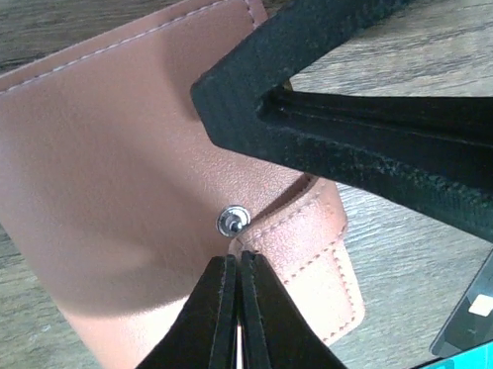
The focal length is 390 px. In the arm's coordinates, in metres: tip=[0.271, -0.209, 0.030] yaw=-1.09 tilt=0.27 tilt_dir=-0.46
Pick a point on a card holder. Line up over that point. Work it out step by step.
Card holder: pixel (84, 147)
Spot straight below the gripper: (222, 231)
Error right in the image ~ -0.032 m
Error up in the image ~ 0.035 m
Image right, in the arm's axes = (cos(yaw), sin(yaw)) = (cos(-1.09), sin(-1.09)) = (0.462, -0.887)
Image up, in the arm's axes = (-sin(yaw), cos(yaw)) = (0.887, 0.462)
Move = error right * image right + error up * image up = -0.032 * (0.462, -0.887) + 0.035 * (0.887, 0.462) = (0.016, 0.045) m
Target = tip + move = (0.271, -0.209) + (0.016, 0.045) = (0.287, -0.164) m
Length of the move = sqrt(0.016**2 + 0.045**2) = 0.048 m
Lined up to begin with (within 0.02 m)? 0.048 >= 0.02, so no
